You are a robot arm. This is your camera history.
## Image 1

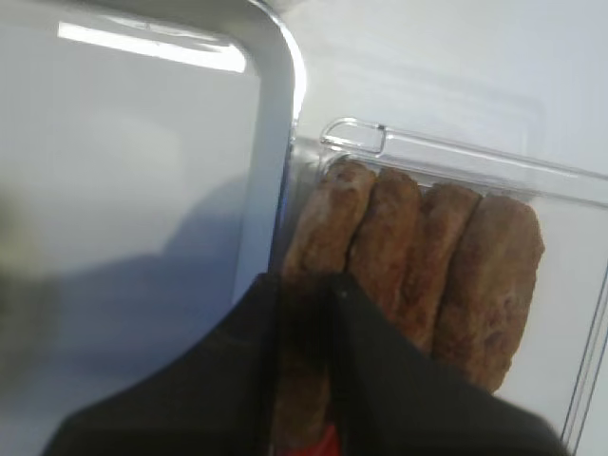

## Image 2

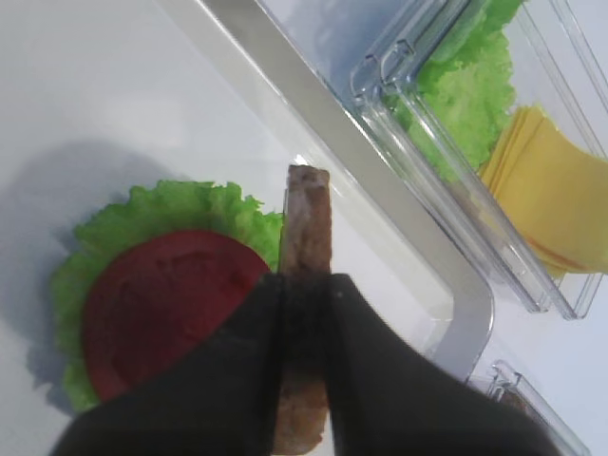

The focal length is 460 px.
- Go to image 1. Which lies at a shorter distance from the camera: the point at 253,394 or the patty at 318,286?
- The point at 253,394
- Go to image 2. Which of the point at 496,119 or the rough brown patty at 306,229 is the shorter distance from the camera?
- The rough brown patty at 306,229
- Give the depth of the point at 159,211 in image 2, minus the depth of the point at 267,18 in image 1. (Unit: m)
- 0.035 meters
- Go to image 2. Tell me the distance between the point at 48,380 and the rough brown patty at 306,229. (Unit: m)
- ~0.142 meters
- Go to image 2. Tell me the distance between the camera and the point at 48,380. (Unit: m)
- ~0.193 meters
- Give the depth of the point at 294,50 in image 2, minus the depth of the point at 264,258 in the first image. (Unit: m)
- 0.041 meters
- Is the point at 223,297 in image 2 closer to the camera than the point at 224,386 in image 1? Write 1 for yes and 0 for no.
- 0
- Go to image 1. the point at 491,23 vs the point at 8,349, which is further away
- The point at 491,23
